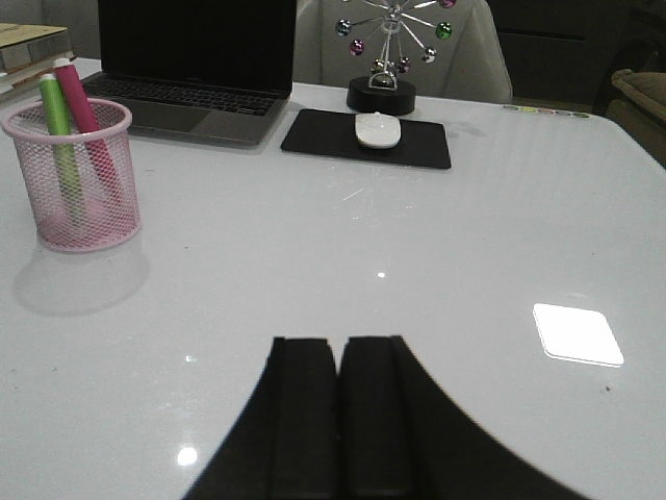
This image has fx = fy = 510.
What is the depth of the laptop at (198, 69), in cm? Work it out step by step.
Physical size ≈ 29.8 cm
Endpoints: (102, 65), (292, 73)
Size in pixels = √((292 − 102)² + (73 − 65)²) = 190 px
Depth = focal length × physical size / size in pixels = 510 × 29.8 / 190 = 80.0 cm
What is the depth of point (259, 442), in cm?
7.7
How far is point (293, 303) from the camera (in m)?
0.379
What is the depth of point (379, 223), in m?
0.489
